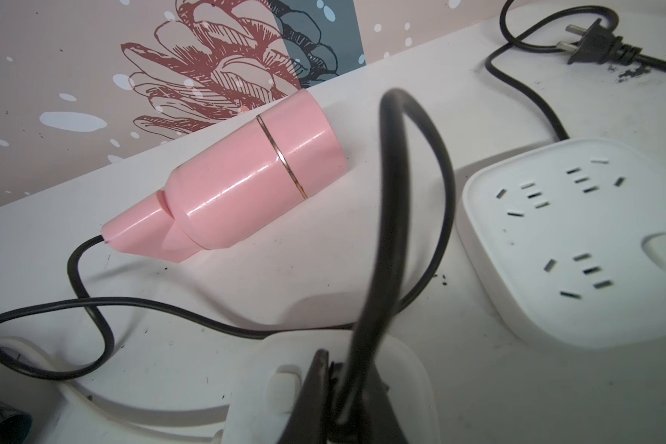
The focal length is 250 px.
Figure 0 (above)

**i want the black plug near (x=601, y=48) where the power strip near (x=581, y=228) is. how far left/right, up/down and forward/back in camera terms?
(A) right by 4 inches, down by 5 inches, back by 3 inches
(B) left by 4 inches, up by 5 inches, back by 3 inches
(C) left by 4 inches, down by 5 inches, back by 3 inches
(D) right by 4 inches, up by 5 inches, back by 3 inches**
C

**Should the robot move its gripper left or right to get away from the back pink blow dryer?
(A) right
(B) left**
A

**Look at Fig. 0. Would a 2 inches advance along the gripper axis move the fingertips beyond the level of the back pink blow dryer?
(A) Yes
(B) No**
B

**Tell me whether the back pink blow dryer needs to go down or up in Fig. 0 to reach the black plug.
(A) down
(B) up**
B

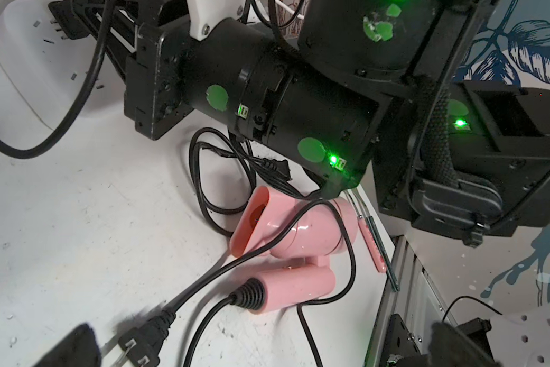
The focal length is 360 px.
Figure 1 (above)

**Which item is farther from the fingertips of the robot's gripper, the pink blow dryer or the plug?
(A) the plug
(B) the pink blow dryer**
B

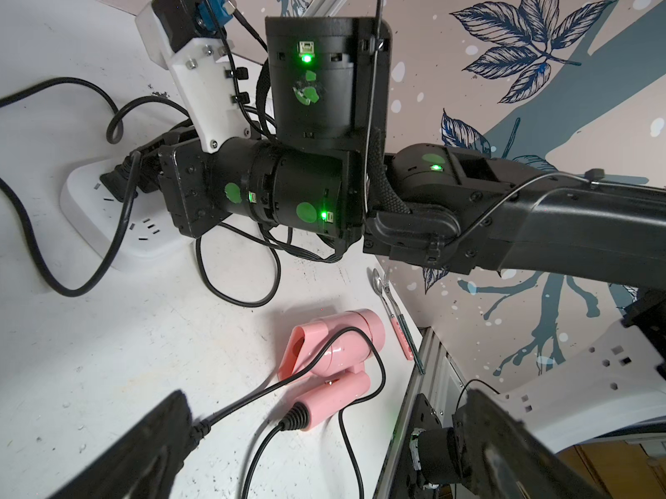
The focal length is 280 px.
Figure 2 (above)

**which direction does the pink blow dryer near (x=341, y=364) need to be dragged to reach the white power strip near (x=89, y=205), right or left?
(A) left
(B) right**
A

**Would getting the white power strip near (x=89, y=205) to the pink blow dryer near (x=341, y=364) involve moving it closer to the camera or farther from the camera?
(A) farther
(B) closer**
A

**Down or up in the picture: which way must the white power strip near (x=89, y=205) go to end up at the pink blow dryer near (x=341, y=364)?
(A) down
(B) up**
A

